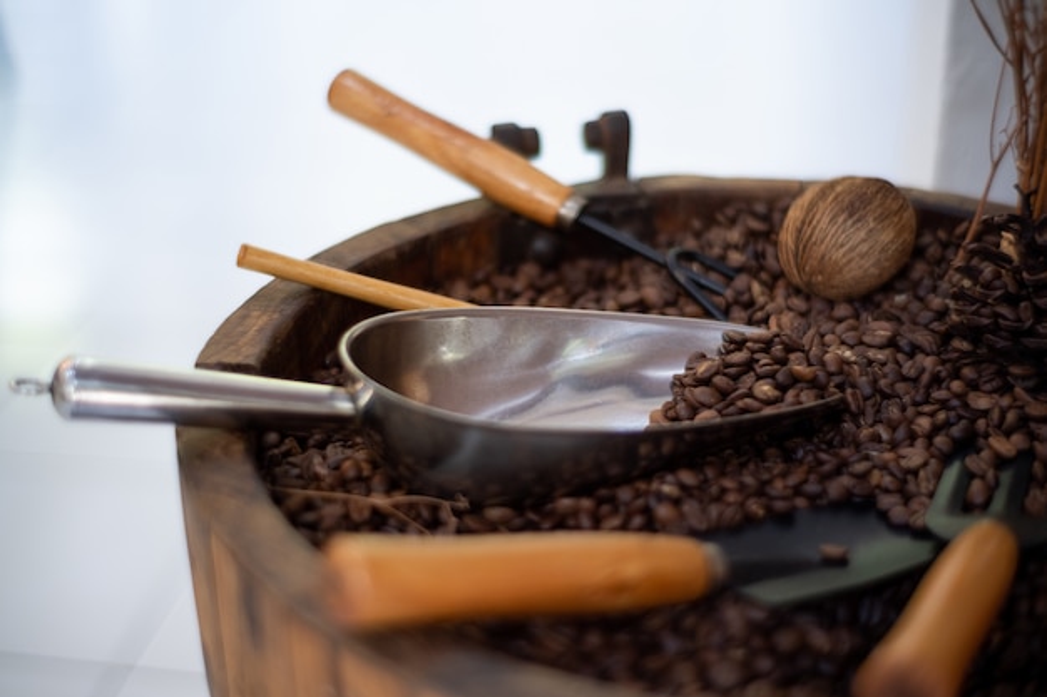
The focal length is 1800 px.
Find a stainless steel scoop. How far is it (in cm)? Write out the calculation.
Location: (460, 395)
Opposite edges: (19, 388), (835, 401)
Size in the image = √((835 - 19)² + (401 - 388)²) = 816 px
Physical size ≈ 25.0 cm
Distance = focal length · physical size / size in the image = 1800 · 25.0 / 816 = 55.1 cm
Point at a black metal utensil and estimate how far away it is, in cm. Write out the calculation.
Location: (505, 178)
Opposite edges: (331, 84), (723, 291)
Size in the image = √((723 - 331)² + (291 - 84)²) = 443 px
Physical size ≈ 16.7 cm
Distance = focal length · physical size / size in the image = 1800 · 16.7 / 443 = 67.9 cm
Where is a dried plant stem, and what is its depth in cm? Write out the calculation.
Location: (382, 502)
Opposite edges: (270, 488), (467, 508)
Size in the image = √((467 - 270)² + (508 - 488)²) = 198 px
Physical size ≈ 5.7 cm
Distance = focal length · physical size / size in the image = 1800 · 5.7 / 198 = 51.8 cm
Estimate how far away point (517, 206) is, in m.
0.674
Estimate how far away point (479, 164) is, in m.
0.675
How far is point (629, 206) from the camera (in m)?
0.700
